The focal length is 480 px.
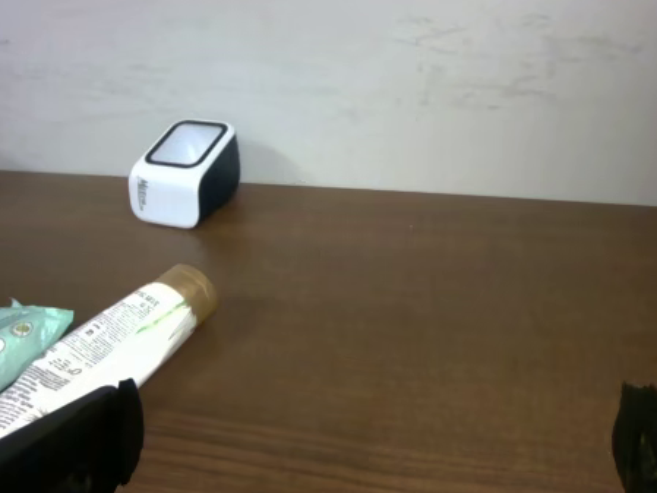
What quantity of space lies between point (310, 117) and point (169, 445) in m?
0.420

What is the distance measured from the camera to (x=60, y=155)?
69.2 centimetres

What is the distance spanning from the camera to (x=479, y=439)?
0.938ft

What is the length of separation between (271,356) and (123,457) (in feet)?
0.870

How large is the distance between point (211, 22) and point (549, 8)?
380 millimetres

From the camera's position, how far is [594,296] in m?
0.410

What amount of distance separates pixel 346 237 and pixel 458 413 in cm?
25.2

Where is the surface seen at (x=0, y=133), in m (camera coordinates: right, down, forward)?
(-0.455, -0.157, 0.692)

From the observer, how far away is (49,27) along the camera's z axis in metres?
0.603

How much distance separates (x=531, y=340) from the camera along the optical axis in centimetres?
36.2

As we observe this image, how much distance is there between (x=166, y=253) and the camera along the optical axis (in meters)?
0.496

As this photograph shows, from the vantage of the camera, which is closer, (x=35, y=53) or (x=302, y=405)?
(x=302, y=405)

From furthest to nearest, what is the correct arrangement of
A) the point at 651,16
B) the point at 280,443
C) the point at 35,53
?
the point at 35,53 > the point at 651,16 > the point at 280,443

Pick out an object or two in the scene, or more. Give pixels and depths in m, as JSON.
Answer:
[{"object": "white wall", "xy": [411, 69], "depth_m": 0.545}]

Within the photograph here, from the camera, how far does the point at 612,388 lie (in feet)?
1.037

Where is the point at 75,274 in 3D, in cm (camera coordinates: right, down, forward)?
(-23.8, 2.6, 46.8)

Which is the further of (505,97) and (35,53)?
(35,53)

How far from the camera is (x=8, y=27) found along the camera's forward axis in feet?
2.013
